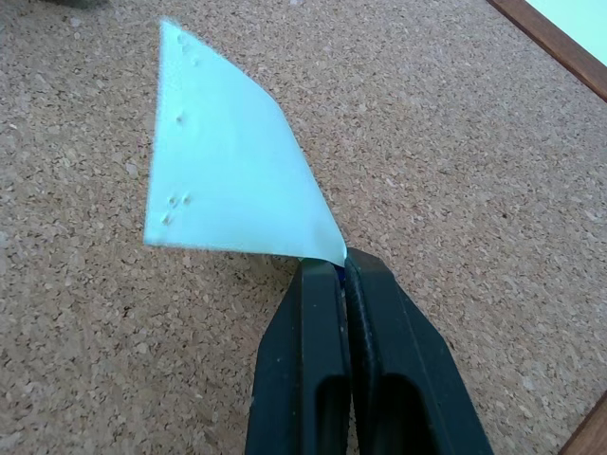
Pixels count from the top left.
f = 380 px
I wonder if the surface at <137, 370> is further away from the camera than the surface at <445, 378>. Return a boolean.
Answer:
true
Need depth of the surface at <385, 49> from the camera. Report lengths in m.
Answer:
0.155 m
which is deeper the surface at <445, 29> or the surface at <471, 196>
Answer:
the surface at <445, 29>
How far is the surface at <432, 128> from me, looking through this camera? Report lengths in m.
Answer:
0.140 m
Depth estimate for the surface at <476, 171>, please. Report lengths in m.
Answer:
0.135 m
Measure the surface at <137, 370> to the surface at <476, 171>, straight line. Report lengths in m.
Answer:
0.126 m
